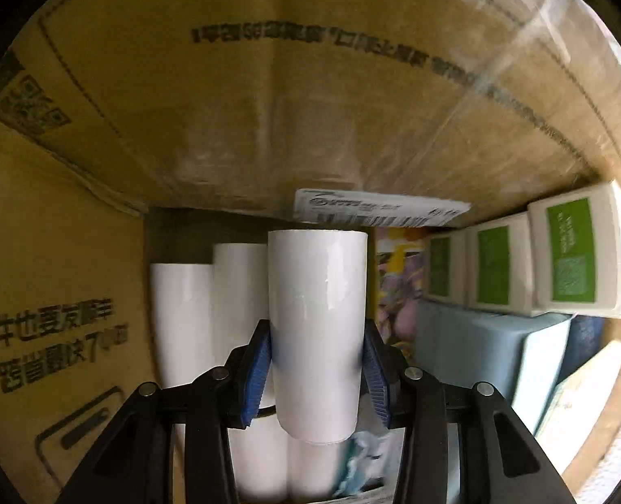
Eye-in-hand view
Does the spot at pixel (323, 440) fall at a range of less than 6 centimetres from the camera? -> Nope
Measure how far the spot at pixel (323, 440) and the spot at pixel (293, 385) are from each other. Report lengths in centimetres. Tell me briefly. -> Roughly 3.4 centimetres in a straight line.
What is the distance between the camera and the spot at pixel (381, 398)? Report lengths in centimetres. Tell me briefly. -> Roughly 7.2 centimetres from the viewpoint.
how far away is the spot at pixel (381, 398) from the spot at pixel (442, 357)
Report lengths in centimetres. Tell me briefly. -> Estimated: 7.8 centimetres.
